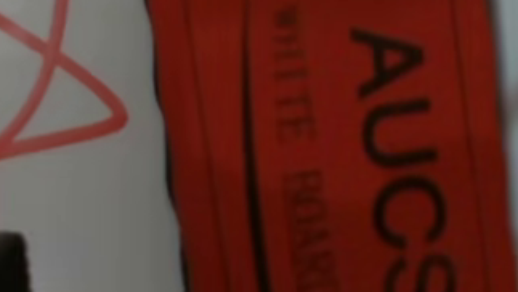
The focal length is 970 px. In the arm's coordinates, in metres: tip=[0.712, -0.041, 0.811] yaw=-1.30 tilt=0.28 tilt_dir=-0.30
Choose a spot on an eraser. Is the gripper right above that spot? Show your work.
Eraser: pixel (326, 55)
Going straight down, the gripper lands at: (264, 160)
Gap right in the picture ≈ 0.011 m
Gap up in the picture ≈ 0.017 m
Picture right, in the arm's axes = (cos(yaw), sin(yaw)) = (cos(-1.30), sin(-1.30)) = (0.267, -0.964)
Picture up, in the arm's axes = (-sin(yaw), cos(yaw)) = (0.964, 0.267)
Move = gap right × picture right + gap up × picture up = 0.011 × (0.267, -0.964) + 0.017 × (0.964, 0.267) = (0.019, -0.006) m
Goal = tip + move = (0.712, -0.041) + (0.019, -0.006) = (0.731, -0.047) m
Distance to move = √(0.019² + (-0.006)²) = 0.01992 m
Lined up (within 0.02 m)? 0.01992 < 0.02, so yes
